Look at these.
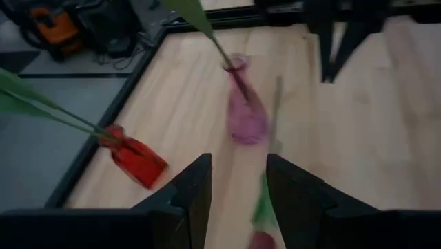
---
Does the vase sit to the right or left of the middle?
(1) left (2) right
(1) left
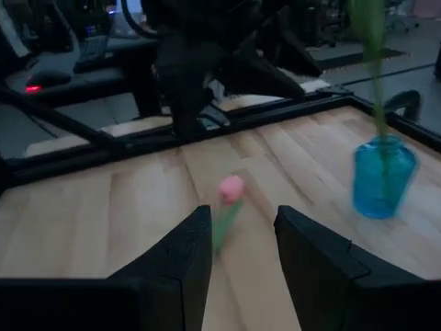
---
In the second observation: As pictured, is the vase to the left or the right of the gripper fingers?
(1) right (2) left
(1) right
